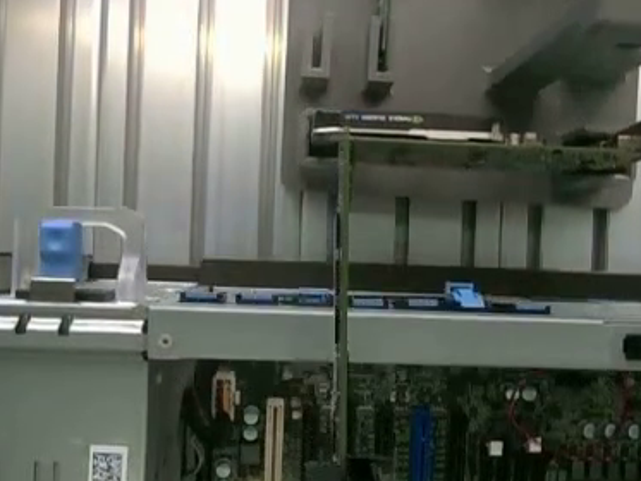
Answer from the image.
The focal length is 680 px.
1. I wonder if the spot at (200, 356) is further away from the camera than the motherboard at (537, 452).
no
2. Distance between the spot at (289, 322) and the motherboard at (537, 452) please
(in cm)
Estimated: 22 cm.
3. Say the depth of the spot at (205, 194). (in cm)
39 cm, roughly.
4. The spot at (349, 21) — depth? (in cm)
I'd say 39 cm.
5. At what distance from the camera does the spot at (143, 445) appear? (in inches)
Approximately 9 in.
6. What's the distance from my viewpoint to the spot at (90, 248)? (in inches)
Around 15 in.
